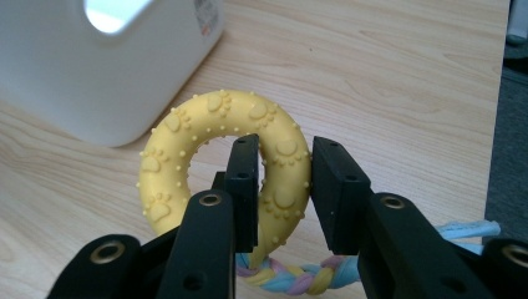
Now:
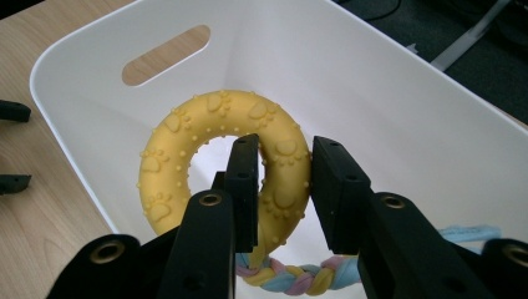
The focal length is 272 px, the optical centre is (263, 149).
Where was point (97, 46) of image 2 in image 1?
out of view
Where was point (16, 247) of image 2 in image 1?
out of view
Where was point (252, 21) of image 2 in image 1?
out of view
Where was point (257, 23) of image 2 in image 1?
out of view
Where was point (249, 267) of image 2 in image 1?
moved
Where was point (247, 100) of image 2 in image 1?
moved
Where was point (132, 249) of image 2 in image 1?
on the gripper
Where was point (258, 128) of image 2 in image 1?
moved
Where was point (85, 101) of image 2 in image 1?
out of view
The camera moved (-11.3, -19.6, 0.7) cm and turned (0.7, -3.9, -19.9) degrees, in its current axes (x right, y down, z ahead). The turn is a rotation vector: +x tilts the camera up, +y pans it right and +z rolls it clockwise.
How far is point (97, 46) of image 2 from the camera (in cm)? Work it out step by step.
In image 1: out of view, so can't triangulate
Depth ≈ 17.4 cm
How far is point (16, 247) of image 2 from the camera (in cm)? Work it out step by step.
In image 1: out of view, so can't triangulate
Depth ≈ 24.4 cm
